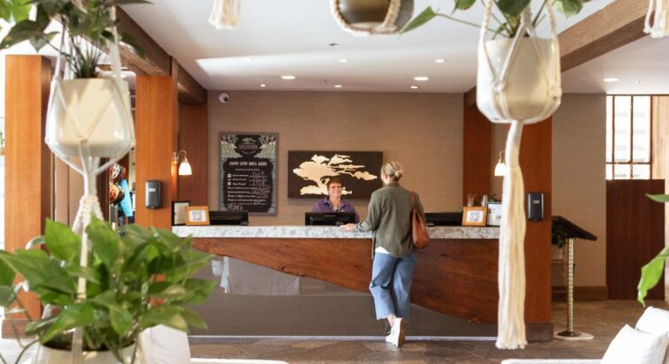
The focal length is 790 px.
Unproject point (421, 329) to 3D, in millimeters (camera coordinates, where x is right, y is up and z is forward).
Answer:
(821, -1392, 7542)

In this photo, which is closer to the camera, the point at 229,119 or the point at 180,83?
the point at 180,83

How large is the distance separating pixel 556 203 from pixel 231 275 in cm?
496

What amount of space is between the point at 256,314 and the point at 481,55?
6.63 metres

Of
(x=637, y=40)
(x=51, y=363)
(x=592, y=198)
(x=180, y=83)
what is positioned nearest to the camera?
(x=51, y=363)

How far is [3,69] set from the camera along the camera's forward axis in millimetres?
8142

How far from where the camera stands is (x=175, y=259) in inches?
36.4

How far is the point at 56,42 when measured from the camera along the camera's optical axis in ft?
18.1

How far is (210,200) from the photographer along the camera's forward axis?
11.1 meters

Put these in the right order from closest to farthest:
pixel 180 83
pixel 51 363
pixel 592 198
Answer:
pixel 51 363 → pixel 180 83 → pixel 592 198

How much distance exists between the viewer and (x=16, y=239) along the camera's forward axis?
7.31 m

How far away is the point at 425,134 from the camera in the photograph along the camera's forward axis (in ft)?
36.5

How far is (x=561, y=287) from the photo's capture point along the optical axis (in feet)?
34.0

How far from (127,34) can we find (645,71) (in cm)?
849

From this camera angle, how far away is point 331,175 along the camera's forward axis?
1104 centimetres

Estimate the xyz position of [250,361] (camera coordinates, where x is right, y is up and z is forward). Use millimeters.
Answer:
(-426, -906, 3990)

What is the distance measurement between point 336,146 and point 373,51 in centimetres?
349

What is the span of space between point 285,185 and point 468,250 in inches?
163

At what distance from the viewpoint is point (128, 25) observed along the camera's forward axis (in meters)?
6.17

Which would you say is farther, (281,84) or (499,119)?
(281,84)

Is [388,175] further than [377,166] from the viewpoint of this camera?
No

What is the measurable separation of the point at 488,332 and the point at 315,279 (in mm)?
1793

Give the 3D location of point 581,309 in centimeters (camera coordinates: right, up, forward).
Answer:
(293, -151, 955)
